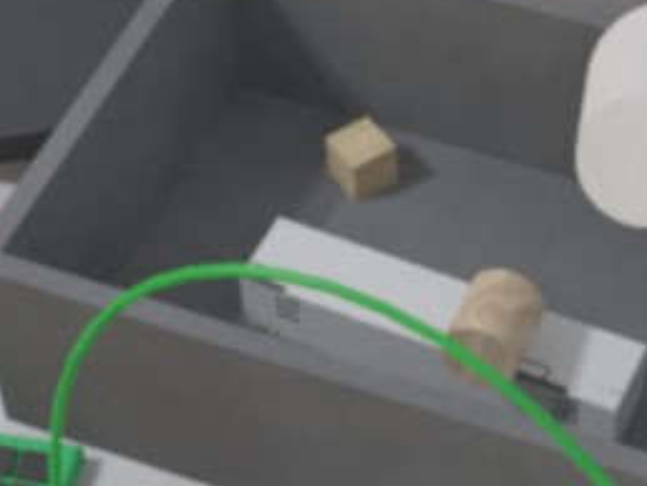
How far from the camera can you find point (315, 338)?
1.01 metres

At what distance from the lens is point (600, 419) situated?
0.95 meters

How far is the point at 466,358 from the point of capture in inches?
25.92

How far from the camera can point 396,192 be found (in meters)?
1.08

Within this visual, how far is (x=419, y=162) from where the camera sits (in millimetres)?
1097

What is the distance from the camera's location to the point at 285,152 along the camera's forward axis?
3.628 ft

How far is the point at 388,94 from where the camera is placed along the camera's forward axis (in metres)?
1.09

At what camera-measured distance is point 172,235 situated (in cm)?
107.1
